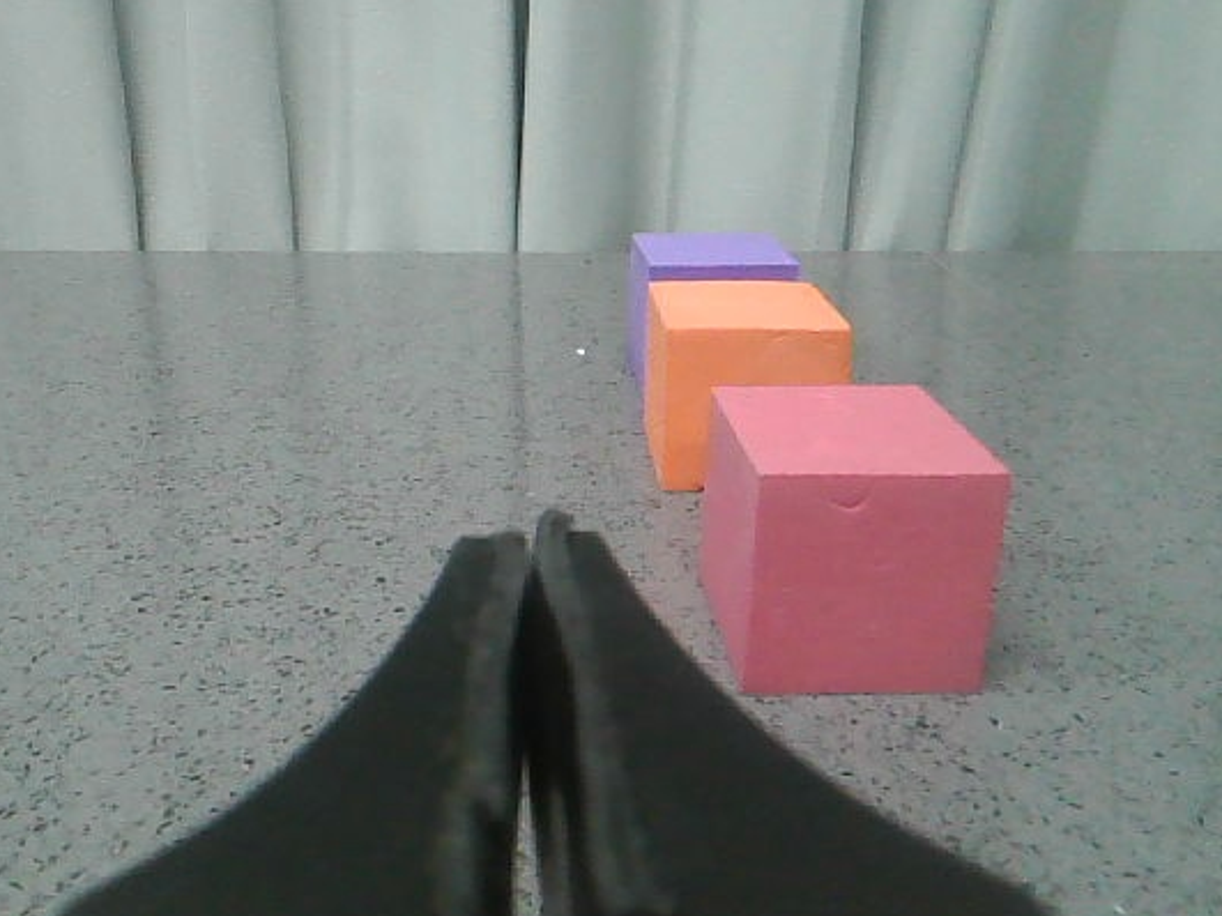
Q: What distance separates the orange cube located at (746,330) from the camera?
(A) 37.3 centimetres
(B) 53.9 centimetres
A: A
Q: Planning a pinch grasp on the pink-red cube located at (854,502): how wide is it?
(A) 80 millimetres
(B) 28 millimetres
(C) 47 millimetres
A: A
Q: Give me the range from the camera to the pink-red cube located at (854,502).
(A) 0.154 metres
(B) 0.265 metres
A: B
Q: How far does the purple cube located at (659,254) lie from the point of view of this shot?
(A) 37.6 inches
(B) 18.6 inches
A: B
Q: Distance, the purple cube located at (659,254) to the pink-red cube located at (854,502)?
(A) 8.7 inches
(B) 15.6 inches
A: A
